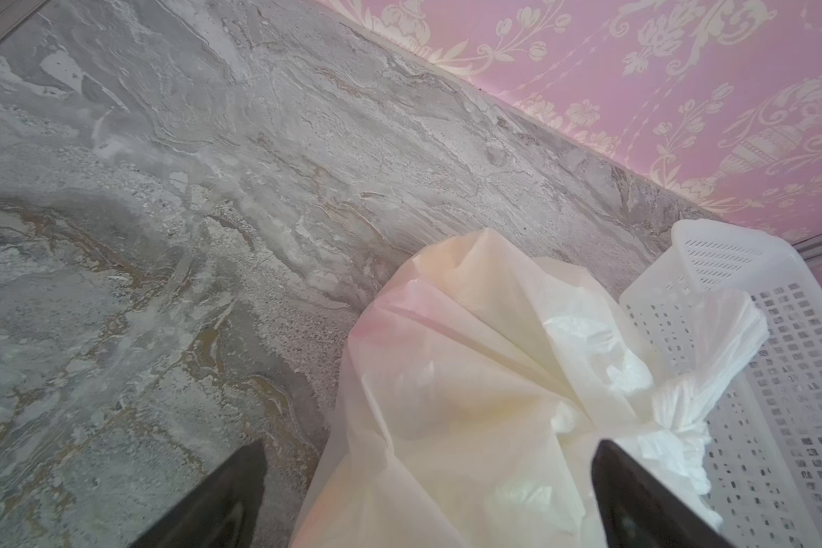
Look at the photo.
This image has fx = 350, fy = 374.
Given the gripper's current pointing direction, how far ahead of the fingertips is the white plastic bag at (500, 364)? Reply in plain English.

The along-axis distance from the fingertips to the white plastic bag at (500, 364) works out to 3.3 in.

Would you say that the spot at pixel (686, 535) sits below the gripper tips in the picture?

Yes.

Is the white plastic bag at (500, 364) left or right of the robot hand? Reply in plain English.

To center on the white plastic bag at (500, 364), the arm must translate right.

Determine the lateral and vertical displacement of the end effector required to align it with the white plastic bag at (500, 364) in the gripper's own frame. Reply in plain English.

The sideways and vertical offset from the gripper's axis to the white plastic bag at (500, 364) is 1.6 in right and 1.7 in down.

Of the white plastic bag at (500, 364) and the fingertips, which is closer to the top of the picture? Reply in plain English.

The white plastic bag at (500, 364) is nearer the top of the picture than the fingertips.

